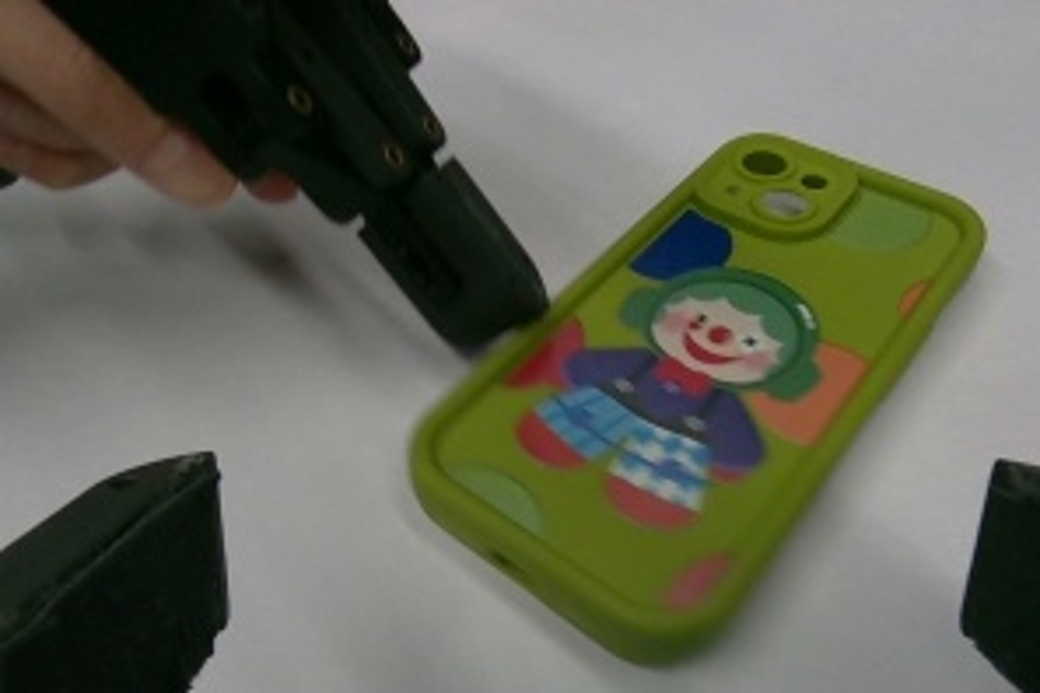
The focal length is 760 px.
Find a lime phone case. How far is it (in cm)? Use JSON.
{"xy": [625, 456], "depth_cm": 15.8}
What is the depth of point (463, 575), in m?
0.155
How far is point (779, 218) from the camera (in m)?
0.197
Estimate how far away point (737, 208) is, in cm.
20.2
